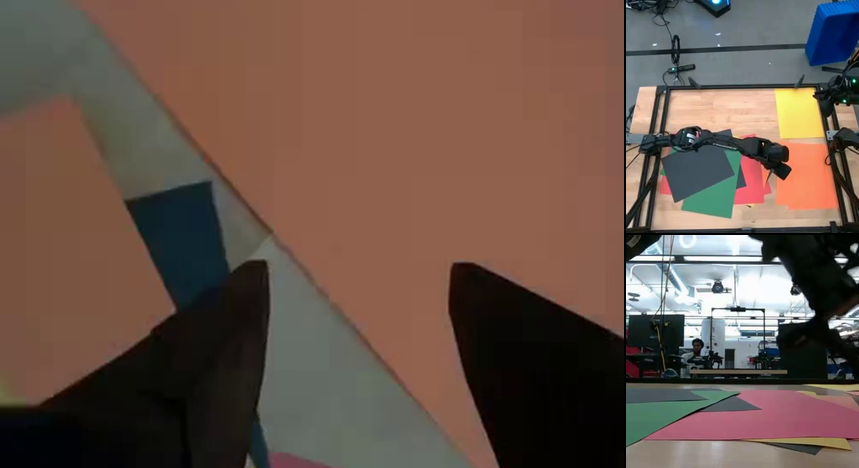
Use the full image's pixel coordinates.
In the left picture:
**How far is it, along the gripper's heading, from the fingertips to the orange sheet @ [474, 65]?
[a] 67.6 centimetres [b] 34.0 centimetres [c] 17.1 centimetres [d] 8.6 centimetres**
d

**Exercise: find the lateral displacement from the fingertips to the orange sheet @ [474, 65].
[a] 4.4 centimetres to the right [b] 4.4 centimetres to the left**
a

